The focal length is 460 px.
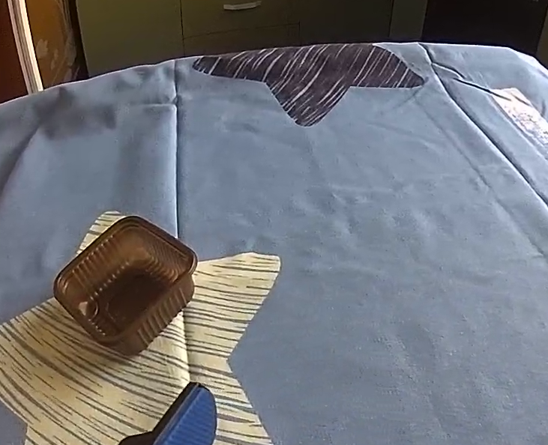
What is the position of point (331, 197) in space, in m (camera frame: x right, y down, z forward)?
(0.040, -0.017, 0.318)

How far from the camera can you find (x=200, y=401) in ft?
0.353

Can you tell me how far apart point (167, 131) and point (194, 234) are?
0.134 m

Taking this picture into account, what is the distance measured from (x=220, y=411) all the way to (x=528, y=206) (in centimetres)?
25.5

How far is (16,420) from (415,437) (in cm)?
21.1

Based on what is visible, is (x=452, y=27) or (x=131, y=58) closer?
(x=452, y=27)

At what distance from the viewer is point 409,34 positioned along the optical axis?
5.559ft

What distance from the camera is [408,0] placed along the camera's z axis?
5.394 ft

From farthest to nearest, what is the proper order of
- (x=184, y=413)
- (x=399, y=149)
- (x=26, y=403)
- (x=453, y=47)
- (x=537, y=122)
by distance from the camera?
(x=453, y=47) > (x=537, y=122) > (x=399, y=149) > (x=26, y=403) > (x=184, y=413)

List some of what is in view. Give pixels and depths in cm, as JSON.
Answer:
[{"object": "blue tablecloth", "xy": [432, 299], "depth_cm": 24.9}]

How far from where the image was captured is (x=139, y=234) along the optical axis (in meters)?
0.269

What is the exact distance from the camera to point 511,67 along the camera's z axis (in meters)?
0.453

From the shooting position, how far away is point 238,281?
0.267m

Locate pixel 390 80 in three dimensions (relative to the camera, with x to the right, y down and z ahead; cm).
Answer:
(11.1, -14.4, 43.7)

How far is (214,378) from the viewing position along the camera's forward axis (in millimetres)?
222

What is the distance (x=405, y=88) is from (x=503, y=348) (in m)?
0.291

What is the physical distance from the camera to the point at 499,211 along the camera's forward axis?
0.983 ft

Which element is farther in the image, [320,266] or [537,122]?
[537,122]
